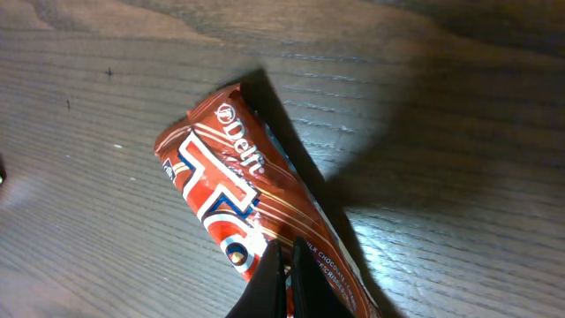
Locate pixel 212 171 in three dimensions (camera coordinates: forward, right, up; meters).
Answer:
(0.102, -0.024, -0.005)

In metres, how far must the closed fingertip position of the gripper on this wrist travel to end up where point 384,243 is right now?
0.04

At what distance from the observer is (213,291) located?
5.70 inches

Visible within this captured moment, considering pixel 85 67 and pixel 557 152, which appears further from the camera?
pixel 85 67

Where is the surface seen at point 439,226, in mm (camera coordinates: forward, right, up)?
(94, 53, -23)

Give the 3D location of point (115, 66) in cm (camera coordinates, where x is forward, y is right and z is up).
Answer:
(13.0, -7.5, 4.2)

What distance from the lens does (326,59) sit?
0.09 metres

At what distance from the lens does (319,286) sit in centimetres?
6.4

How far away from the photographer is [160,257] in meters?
0.15

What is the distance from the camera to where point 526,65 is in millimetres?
75

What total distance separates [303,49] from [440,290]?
0.315ft

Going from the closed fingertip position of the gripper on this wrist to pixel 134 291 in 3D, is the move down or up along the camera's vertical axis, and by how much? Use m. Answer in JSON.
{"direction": "down", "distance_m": 0.046}

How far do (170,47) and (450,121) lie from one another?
0.346 feet

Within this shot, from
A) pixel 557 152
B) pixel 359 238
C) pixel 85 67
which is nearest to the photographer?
pixel 557 152

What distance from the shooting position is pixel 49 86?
0.498 ft

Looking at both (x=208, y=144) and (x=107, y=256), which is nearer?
(x=208, y=144)

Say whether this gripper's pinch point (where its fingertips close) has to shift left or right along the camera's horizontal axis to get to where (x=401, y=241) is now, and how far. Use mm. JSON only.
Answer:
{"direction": "right", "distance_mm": 43}

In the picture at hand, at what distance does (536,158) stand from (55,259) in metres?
0.27

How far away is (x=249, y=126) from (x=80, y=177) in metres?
0.12

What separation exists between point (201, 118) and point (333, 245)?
0.06 metres

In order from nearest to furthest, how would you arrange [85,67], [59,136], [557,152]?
[557,152] < [85,67] < [59,136]

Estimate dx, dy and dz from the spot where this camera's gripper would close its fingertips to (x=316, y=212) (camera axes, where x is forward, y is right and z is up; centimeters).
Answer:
(0.4, 1.3, 1.6)

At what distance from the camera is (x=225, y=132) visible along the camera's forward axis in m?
0.10

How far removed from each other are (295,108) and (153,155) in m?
0.07

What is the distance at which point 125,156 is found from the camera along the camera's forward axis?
144 millimetres

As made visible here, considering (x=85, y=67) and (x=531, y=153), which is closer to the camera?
(x=531, y=153)

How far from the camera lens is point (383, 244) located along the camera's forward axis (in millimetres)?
103
